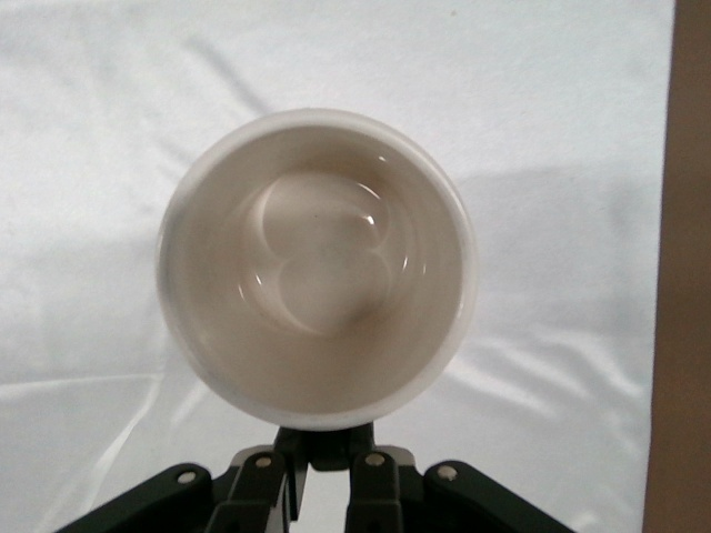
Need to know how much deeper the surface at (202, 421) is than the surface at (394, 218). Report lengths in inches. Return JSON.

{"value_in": 7.1}

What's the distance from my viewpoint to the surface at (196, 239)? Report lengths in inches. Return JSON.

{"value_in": 6.1}

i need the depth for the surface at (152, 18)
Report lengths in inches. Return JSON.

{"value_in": 12.4}

